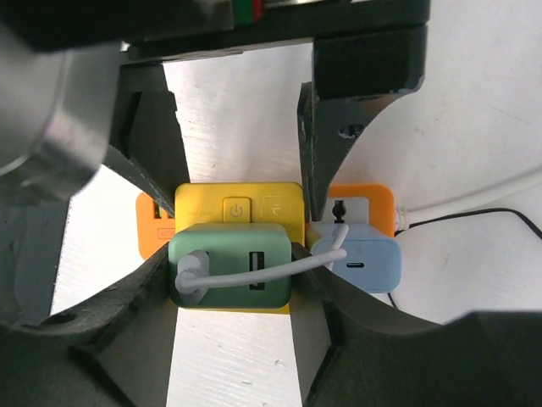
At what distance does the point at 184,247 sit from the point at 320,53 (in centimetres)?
7.2

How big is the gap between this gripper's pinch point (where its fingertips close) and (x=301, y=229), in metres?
0.033

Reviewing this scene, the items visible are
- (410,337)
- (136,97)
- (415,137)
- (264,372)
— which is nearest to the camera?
(410,337)

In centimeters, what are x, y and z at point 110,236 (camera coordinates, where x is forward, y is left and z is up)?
(26.5, 12.1, -2.5)

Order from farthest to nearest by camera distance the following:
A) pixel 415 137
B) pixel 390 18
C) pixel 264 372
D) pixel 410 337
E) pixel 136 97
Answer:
pixel 264 372, pixel 415 137, pixel 136 97, pixel 390 18, pixel 410 337

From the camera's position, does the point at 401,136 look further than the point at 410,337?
Yes

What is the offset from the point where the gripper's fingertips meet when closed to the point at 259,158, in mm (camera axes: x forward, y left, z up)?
(99, -7, 49)

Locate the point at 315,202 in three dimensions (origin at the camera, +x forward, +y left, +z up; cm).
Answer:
(16.8, -2.0, 0.1)

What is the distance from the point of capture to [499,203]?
236 mm

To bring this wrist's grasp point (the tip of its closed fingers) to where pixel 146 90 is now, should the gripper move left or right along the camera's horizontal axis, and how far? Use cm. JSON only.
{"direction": "left", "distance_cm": 3.9}

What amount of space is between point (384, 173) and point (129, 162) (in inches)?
6.39

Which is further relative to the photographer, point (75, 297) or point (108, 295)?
point (75, 297)

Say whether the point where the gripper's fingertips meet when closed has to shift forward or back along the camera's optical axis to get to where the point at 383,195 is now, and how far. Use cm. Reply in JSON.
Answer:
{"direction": "forward", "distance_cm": 6.1}

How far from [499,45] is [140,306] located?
0.809ft

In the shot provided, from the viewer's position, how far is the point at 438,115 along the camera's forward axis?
0.767 ft

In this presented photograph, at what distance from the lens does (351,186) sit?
0.212 metres

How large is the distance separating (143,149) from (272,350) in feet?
0.591

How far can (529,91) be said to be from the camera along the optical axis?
227 millimetres

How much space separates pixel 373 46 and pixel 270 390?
0.254m

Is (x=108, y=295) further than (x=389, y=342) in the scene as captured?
Yes

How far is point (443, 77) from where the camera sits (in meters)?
0.231

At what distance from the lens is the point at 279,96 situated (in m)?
0.241

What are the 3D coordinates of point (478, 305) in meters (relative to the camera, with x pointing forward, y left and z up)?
(0.245, -0.132, -0.066)

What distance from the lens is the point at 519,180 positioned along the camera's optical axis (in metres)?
0.233

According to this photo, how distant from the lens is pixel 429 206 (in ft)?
0.789

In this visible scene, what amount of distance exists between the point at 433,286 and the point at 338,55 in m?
0.206

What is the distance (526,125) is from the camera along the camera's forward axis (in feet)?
0.754
